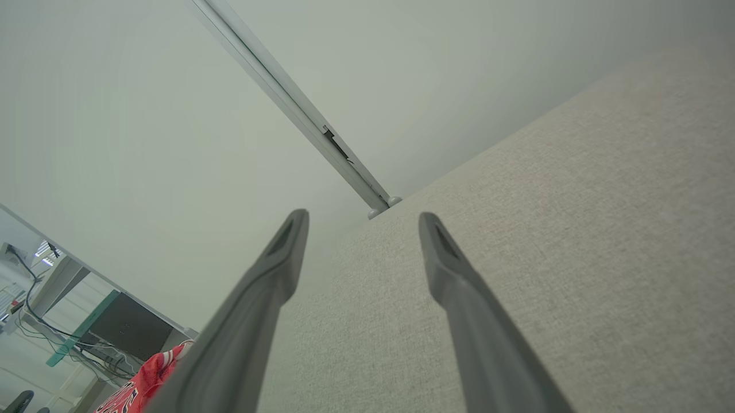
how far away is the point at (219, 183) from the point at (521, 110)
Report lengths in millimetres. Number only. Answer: 775
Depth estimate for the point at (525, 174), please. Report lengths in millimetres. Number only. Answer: 299
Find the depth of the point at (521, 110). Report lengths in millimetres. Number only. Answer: 617
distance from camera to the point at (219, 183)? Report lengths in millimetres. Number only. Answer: 763
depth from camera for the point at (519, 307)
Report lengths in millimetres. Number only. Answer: 199
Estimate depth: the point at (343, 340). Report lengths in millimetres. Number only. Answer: 285
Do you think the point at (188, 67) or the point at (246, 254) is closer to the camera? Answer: point at (188, 67)
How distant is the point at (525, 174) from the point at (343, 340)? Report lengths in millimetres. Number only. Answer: 259
